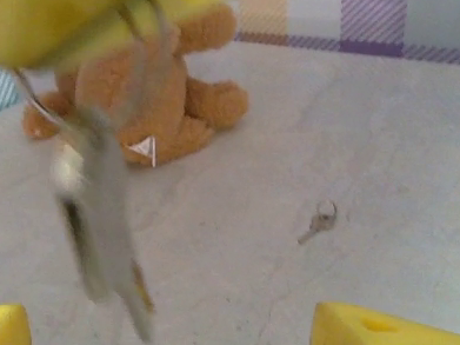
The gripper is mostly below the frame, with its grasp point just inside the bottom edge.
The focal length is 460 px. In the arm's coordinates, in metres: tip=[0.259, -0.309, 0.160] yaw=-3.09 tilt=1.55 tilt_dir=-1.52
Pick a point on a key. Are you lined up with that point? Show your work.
Key: pixel (325, 219)
Where the gripper would land if it went straight down: (169, 330)
Gap right in the image ≈ 0.096 m
Gap up in the image ≈ 0.202 m
Image right, in the arm's axes = (cos(yaw), sin(yaw)) = (cos(-3.09), sin(-3.09)) = (-0.999, -0.052)
Image up, in the arm's axes = (-sin(yaw), cos(yaw)) = (0.052, -0.999)
Move = gap right × image right + gap up × image up = 0.096 × (-0.999, -0.052) + 0.202 × (0.052, -0.999) = (-0.085, -0.207) m
Goal = tip + move = (0.259, -0.309) + (-0.085, -0.207) = (0.174, -0.516) m
Length of the move = √((-0.085)² + (-0.207)²) = 0.224 m
Lined up (within 0.02 m)? 0.224 ≥ 0.02, so no
